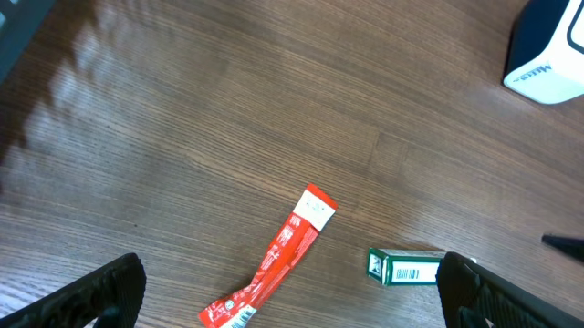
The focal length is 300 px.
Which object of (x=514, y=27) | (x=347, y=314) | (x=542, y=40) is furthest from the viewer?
(x=514, y=27)

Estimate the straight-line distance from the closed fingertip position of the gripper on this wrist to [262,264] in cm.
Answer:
16.3

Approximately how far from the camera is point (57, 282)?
0.713 feet

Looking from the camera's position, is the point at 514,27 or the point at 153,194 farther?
the point at 514,27

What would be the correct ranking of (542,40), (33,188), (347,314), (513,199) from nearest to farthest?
(33,188) < (347,314) < (542,40) < (513,199)

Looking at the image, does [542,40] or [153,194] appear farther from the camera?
[542,40]

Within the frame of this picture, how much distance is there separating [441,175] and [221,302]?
0.832 feet

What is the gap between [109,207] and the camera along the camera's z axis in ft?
0.760

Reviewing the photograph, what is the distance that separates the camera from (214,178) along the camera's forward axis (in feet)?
0.840

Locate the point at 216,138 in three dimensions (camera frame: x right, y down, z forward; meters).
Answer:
(-0.067, -0.024, 0.260)

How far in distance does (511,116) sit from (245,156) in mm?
324

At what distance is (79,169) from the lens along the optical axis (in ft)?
0.753

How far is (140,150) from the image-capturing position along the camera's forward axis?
0.243 metres

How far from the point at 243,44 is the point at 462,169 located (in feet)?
0.879

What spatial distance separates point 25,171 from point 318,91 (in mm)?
249

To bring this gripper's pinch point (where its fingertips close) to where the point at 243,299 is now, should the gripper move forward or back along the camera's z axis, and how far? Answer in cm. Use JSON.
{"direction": "forward", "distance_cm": 14.4}

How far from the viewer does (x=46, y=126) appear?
0.744 ft

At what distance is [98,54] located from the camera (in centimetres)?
24.2

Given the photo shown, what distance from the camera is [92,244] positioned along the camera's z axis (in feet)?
0.741

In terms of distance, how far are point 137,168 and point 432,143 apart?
0.292 metres

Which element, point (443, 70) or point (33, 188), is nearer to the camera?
point (33, 188)

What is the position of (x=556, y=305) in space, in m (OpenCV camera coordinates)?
(0.306, 0.164, 0.342)

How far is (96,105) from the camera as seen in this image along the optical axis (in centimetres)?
23.8

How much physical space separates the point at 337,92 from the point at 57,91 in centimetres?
23.9

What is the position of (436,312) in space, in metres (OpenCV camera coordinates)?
(0.146, 0.151, 0.299)

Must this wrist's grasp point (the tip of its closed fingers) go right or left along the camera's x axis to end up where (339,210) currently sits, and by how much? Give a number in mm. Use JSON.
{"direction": "right", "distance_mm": 46}

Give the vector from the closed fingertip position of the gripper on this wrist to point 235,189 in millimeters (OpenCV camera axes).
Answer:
(-49, -12, 164)
